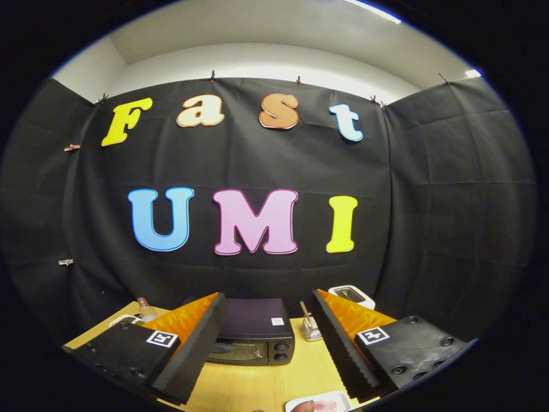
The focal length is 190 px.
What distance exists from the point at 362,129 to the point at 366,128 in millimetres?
37

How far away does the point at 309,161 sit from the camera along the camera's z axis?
789 millimetres

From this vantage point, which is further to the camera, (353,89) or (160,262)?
(353,89)

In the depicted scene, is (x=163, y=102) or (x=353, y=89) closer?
(x=163, y=102)

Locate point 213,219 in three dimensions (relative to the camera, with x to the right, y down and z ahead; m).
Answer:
(-0.243, 0.060, 0.712)

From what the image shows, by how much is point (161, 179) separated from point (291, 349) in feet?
2.691

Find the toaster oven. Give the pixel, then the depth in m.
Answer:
[253, 335], 0.327 m

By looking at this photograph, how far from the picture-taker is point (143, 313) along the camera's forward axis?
0.377 meters

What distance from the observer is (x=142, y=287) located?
2.065 feet

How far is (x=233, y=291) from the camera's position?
27.64 inches

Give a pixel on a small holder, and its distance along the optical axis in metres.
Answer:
[309, 327], 0.509 metres

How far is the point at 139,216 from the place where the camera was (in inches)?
25.89

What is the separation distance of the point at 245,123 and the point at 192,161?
0.299 metres

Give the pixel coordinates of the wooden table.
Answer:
(265, 383)

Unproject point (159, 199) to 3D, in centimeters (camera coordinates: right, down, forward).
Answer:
(-47.7, -3.4, 67.9)

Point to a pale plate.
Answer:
(339, 397)

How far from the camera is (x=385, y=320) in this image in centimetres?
7.6

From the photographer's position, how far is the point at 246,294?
710 millimetres

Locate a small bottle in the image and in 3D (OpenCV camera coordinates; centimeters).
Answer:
(146, 310), at (-39.6, 36.5, 38.6)

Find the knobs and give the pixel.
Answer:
(281,356)

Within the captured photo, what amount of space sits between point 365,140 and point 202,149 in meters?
0.795

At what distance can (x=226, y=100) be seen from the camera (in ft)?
2.444
